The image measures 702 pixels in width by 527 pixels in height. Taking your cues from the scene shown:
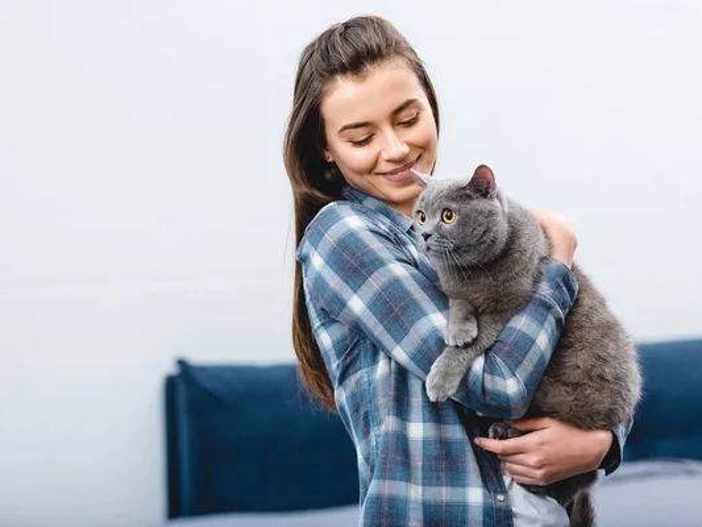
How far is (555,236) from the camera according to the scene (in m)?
1.31

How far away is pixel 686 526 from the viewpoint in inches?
85.5

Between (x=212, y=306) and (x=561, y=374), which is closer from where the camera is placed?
(x=561, y=374)

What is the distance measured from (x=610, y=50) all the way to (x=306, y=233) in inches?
76.0

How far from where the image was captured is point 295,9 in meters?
2.69

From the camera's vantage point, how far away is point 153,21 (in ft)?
8.51

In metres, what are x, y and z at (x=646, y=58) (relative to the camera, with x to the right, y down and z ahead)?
(0.98, -0.68, 2.91)

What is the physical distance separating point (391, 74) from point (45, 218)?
157 cm

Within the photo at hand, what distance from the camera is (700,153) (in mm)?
2963

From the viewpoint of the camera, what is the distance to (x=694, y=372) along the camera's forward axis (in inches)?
105

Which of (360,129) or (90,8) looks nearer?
(360,129)

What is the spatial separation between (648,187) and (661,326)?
46 cm

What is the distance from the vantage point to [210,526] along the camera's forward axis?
2.21m

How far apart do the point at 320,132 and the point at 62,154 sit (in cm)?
139

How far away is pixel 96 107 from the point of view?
2565 millimetres

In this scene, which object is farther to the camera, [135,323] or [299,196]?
[135,323]

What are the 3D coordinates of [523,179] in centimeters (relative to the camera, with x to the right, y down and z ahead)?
(56, -27, 285)

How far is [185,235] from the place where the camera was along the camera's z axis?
104 inches

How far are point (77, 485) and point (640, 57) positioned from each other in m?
2.22

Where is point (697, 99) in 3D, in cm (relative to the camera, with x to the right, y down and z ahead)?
(116, -55, 295)

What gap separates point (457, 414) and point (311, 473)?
4.30 feet
